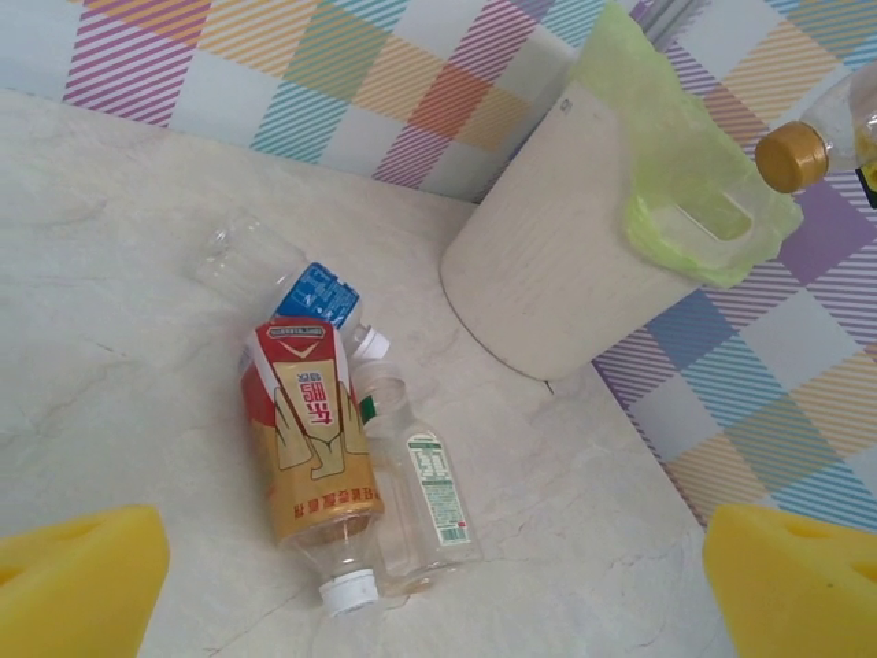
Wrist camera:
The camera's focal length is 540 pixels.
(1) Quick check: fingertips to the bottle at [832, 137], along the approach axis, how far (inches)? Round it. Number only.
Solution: 11
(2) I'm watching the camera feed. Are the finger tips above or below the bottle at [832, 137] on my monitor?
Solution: below
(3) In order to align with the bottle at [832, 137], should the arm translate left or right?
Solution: right
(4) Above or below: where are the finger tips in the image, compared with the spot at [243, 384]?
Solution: below
